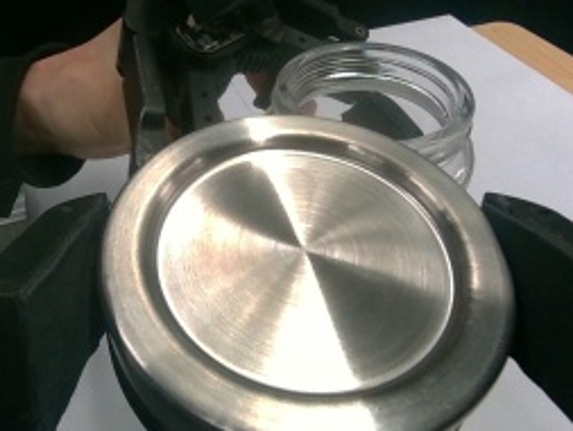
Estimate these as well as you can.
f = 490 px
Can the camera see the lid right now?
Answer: Yes
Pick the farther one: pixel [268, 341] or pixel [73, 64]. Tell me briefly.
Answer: Pixel [73, 64], by depth.
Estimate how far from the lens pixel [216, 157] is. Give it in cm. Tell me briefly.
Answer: It's roughly 9.1 centimeters from the lens.
